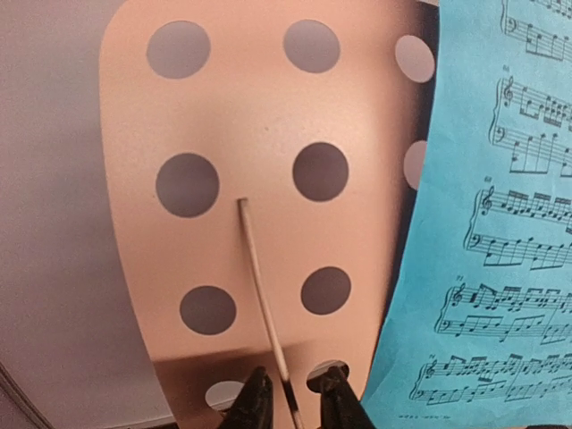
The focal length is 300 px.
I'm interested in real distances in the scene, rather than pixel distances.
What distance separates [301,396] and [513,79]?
0.145 meters

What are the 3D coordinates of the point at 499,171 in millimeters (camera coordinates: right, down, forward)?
(67, -17, 82)

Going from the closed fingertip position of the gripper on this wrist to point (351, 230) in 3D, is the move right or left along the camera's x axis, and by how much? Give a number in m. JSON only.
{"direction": "right", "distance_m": 0.019}

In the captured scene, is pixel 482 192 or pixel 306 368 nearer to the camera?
pixel 482 192

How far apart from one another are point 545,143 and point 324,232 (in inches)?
3.35

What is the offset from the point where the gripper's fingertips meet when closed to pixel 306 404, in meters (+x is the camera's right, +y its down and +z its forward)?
(0.004, 0.027, 0.024)

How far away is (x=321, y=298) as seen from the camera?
10.6 centimetres

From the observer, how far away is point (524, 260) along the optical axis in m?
0.088

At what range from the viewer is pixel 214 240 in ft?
0.302

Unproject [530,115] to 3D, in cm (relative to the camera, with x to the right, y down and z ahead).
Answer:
(7.8, -3.6, 7.4)

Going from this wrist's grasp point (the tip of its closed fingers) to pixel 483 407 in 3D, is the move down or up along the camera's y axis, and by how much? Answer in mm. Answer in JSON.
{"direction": "down", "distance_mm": 39}

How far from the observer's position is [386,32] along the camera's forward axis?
0.090 meters

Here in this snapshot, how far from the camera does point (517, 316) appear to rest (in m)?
0.094

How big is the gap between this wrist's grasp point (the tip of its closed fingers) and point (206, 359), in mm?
34

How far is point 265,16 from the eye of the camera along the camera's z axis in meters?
0.080

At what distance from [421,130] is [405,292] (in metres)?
0.061

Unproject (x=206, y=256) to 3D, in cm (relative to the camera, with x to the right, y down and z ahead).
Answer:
(-2.8, 1.0, 9.2)

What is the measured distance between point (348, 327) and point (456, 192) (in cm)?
6.4

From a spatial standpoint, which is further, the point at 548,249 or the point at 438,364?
the point at 438,364

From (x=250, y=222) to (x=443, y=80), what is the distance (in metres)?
0.077

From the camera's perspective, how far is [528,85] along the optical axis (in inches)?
2.79

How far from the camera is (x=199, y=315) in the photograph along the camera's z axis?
3.78 inches

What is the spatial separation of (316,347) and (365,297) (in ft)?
0.089

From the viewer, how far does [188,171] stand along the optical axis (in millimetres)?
85
